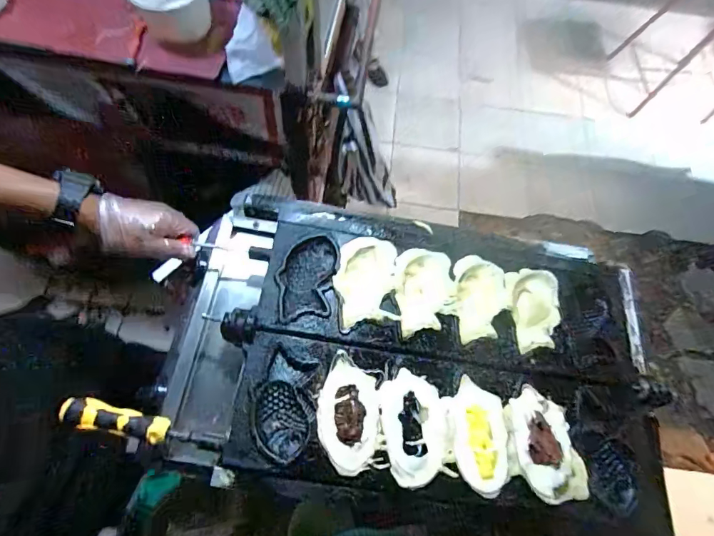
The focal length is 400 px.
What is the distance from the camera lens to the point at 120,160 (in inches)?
31.89

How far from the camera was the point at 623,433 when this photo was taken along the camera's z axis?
20.35 inches

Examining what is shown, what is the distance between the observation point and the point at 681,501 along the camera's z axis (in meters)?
1.33

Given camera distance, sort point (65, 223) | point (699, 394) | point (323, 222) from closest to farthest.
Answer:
point (65, 223) < point (323, 222) < point (699, 394)

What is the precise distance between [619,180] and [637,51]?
0.74 metres

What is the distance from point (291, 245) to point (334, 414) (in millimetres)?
233

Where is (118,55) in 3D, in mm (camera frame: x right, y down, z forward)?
(-387, -345, 636)

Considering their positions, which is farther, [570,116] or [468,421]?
[570,116]

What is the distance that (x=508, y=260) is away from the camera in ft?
1.95

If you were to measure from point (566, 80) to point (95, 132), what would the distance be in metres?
2.12

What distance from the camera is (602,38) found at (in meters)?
2.05

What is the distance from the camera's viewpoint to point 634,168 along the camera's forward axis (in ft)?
5.65

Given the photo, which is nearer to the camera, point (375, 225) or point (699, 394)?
point (375, 225)

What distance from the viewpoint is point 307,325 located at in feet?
1.70

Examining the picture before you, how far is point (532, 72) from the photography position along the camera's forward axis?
6.634 ft

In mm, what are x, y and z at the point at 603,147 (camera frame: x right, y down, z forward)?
(1277, -628, 2148)

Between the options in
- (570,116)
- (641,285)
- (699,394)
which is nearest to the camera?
(699,394)

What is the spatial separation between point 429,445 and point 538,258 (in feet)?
1.04

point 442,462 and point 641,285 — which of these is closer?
point 442,462

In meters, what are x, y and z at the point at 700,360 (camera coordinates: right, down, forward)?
(1.286, 0.345, 1.581)

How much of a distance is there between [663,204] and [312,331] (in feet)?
5.88

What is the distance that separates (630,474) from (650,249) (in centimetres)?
153.6

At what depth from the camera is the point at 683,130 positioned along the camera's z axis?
2.07 m
